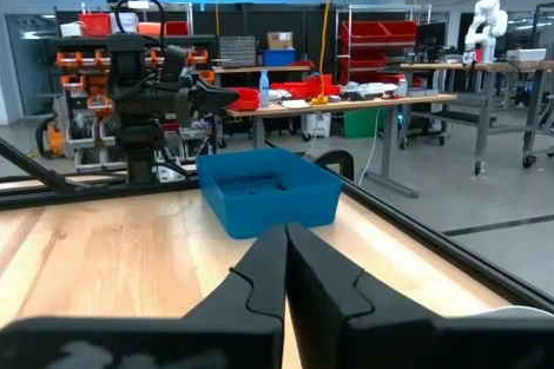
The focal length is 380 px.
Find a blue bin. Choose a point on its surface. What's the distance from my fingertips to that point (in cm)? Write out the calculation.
Where the fingertips would meet: pixel (282, 238), depth: about 10.9 cm
Blue bin: pixel (276, 58), depth: about 406.2 cm
Ahead = object depth - fingertip depth = 406.2 - 10.9 = 395.3 cm
Right of the fingertips: about 31.7 cm
Down from the fingertips: about -123.8 cm
Straight-line distance = sqrt(ahead^2 + right^2 + down^2) = sqrt(395.3^2 + 31.7^2 + (-123.8)^2) = 415.4 cm
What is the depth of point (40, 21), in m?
4.83
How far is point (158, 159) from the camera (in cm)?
76.6
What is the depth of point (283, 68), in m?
4.05
